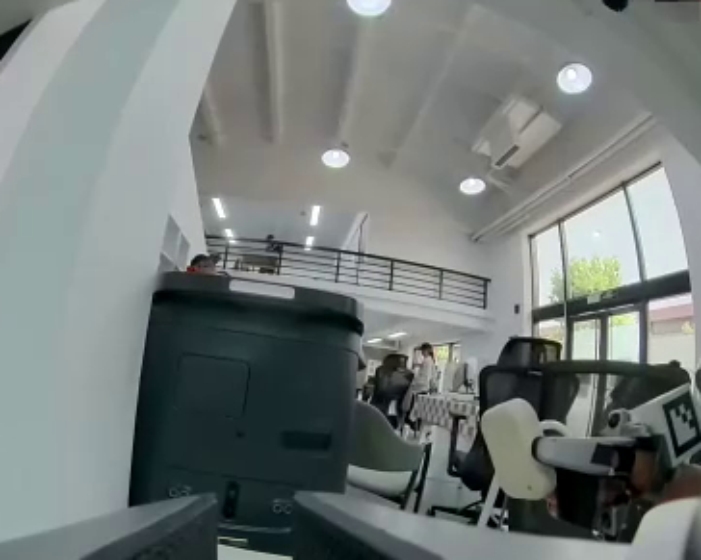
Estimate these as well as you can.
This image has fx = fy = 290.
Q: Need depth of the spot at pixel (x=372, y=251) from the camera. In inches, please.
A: 265.1
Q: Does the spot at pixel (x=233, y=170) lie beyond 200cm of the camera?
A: Yep.
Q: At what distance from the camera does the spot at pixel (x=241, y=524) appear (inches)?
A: 17.7
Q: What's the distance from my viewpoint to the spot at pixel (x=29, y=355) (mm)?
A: 210
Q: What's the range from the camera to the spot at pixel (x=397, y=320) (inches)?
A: 266.8
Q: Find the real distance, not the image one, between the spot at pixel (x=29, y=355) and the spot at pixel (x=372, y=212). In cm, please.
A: 682.4
